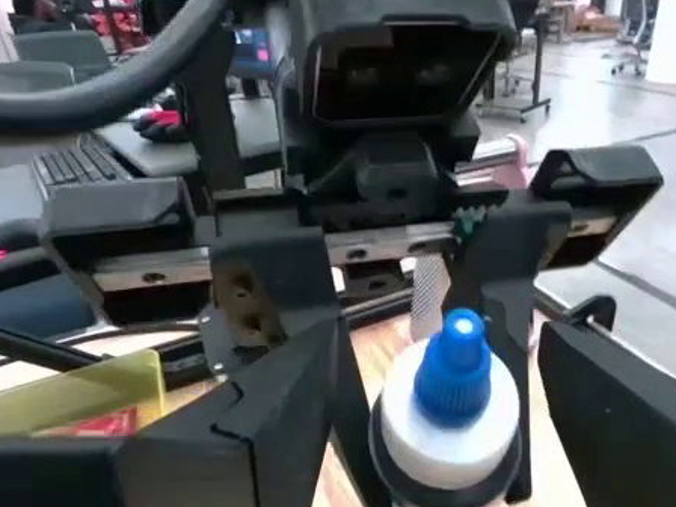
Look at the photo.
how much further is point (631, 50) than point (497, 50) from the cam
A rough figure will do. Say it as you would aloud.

two hundred eleven inches

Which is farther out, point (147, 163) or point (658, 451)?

point (147, 163)

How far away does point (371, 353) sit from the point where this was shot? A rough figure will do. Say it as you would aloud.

twenty-four inches

